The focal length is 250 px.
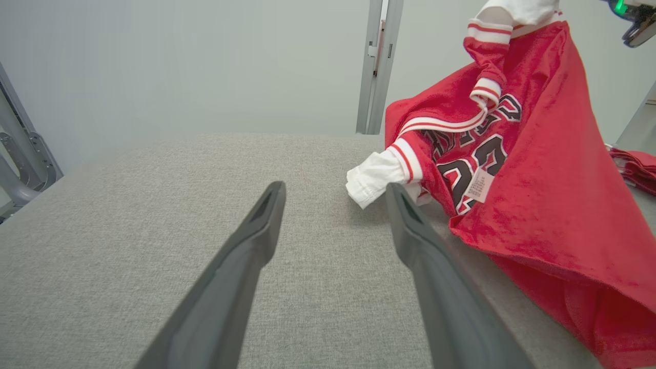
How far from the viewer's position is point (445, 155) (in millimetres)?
264

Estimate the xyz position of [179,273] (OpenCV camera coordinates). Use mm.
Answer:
(-123, 82, 206)

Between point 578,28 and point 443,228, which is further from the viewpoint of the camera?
point 578,28

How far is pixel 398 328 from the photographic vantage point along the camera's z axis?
0.595 ft

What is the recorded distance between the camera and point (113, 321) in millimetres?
173

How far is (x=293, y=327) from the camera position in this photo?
0.587 feet

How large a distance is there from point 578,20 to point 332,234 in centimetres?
93.6

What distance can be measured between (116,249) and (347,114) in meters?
0.648

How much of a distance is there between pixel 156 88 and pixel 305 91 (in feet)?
1.351

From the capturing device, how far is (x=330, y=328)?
18.0cm

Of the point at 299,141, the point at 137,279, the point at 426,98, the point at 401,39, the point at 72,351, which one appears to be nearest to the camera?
the point at 72,351

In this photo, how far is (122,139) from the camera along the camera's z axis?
2.462 feet

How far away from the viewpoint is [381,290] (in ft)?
0.665

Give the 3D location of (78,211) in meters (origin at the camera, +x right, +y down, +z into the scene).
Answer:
(-0.274, 0.040, 0.265)

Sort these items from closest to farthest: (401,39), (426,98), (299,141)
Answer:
1. (426,98)
2. (299,141)
3. (401,39)

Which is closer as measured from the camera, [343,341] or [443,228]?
[343,341]

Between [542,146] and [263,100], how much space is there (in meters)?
0.659

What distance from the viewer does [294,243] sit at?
0.776ft

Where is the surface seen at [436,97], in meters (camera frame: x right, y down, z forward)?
(0.112, -0.080, 0.255)

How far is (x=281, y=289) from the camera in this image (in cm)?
20.0

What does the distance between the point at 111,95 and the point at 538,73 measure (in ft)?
3.060

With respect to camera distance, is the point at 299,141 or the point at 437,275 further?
the point at 299,141

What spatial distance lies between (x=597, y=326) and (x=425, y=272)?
19.9cm
